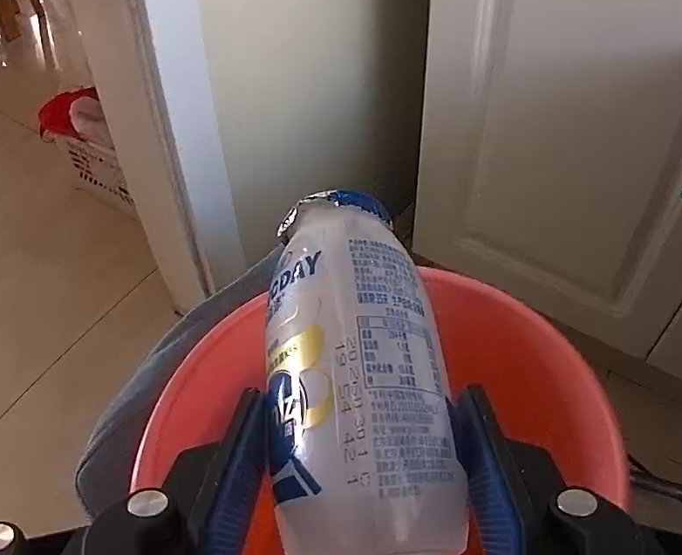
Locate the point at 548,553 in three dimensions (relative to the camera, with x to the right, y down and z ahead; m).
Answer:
(0.030, 0.041, 0.067)

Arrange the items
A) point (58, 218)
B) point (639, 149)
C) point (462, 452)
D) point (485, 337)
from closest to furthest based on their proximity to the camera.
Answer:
point (462, 452), point (485, 337), point (639, 149), point (58, 218)

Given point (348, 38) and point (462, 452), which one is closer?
point (462, 452)

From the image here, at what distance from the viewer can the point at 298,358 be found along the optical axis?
0.365 feet

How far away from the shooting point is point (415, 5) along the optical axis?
66.4 cm

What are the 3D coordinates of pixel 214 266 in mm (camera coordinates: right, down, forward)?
(-131, -11, 544)

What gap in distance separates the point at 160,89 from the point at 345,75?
30.3 cm

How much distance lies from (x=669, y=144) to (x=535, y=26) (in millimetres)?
188

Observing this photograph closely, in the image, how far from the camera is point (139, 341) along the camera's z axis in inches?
34.99

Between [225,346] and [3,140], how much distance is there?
5.152 feet

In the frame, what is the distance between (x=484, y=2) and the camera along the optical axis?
0.501 m

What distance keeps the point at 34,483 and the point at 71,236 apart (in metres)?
0.563

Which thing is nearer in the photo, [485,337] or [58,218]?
[485,337]

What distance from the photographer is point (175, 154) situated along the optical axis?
434mm

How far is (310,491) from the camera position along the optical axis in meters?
0.093

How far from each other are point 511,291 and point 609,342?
169 mm

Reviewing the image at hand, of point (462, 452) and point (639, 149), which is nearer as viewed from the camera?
point (462, 452)

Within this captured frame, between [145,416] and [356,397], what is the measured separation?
8.12 inches

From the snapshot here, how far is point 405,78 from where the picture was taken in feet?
2.444

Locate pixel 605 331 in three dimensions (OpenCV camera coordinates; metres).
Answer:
(0.382, 0.079, 0.705)

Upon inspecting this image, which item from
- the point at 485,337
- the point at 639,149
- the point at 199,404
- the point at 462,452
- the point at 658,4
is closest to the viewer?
the point at 462,452

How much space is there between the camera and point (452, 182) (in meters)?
0.706

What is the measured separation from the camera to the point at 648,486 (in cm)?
62.8
